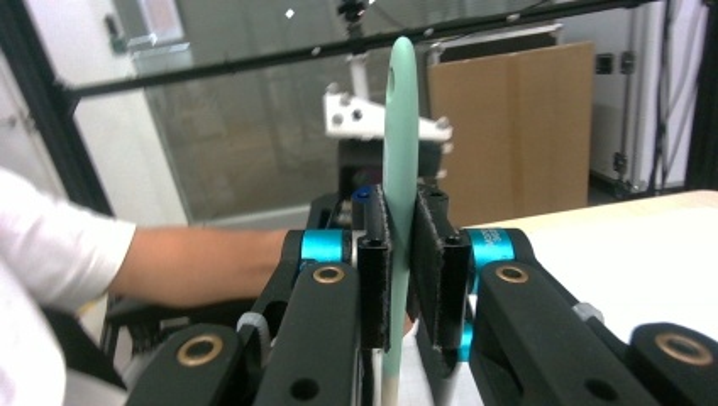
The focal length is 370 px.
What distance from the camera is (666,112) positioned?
1171 millimetres

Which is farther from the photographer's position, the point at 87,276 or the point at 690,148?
the point at 690,148

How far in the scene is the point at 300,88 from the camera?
2434mm

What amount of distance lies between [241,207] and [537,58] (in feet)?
6.929

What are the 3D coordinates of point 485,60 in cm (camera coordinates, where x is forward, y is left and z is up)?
(172.5, -59.5, 67.1)

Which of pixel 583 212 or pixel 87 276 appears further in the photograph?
pixel 583 212

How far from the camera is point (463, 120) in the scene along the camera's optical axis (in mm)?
1832

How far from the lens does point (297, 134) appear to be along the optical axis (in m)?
2.555

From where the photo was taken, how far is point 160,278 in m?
0.402

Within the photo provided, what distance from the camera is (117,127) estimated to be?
2492mm

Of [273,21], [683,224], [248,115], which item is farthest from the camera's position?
[248,115]

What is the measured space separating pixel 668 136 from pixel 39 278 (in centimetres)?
156.2

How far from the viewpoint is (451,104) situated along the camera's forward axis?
1808 mm

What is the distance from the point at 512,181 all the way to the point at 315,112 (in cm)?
133.2

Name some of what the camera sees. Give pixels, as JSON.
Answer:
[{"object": "flat blade", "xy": [400, 153]}]

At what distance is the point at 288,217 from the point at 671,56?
7.359 ft

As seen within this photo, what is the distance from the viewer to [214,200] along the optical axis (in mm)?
2709

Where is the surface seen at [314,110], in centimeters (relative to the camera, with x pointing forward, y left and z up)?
(249.0, 30.1, 62.0)
